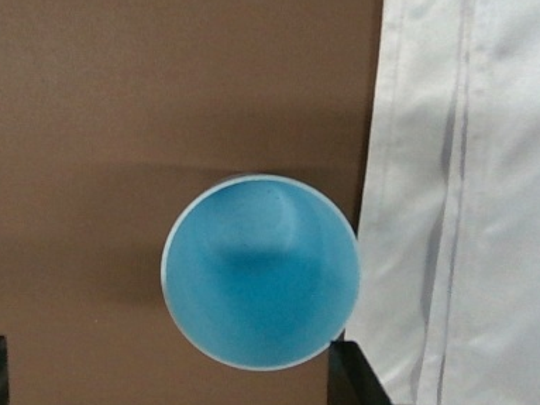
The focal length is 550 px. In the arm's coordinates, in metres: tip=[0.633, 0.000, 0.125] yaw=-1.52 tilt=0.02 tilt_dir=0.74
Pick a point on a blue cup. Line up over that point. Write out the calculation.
Blue cup: at (260, 261)
Where the gripper would land: (178, 308)
Offset right in the picture ≈ 0.038 m
Offset up in the picture ≈ -0.002 m
Picture right, in the arm's axes = (cos(yaw), sin(yaw)) = (cos(-1.52), sin(-1.52)) = (0.051, -0.999)
Picture up, in the arm's axes = (-sin(yaw), cos(yaw)) = (0.999, 0.051)
Move = offset right × picture right + offset up × picture up = 0.038 × (0.051, -0.999) + (-0.002) × (0.999, 0.051) = (0.000, -0.038) m
Target = tip + move = (0.633, 0.000) + (0.000, -0.038) = (0.633, -0.038) m
Length of the move = √(0.000² + (-0.038)²) = 0.038 m
Lined up before moving (within 0.02 m)? 0.038 ≥ 0.02, so no
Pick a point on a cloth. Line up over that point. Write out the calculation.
Cloth: at (501, 318)
Where the gripper would land: (178, 308)
Offset right in the picture ≈ 0.166 m
Offset up in the picture ≈ -0.035 m
Picture right, in the arm's axes = (cos(yaw), sin(yaw)) = (cos(-1.52), sin(-1.52)) = (0.051, -0.999)
Picture up, in the arm's axes = (-sin(yaw), cos(yaw)) = (0.999, 0.051)
Move = offset right × picture right + offset up × picture up = 0.166 × (0.051, -0.999) + (-0.035) × (0.999, 0.051) = (-0.026, -0.168) m
Target = tip + move = (0.633, 0.000) + (-0.026, -0.168) = (0.607, -0.168) m
Length of the move = √((-0.026)² + (-0.168)²) = 0.170 m
Lined up before moving (within 0.02 m)? 0.170 ≥ 0.02, so no
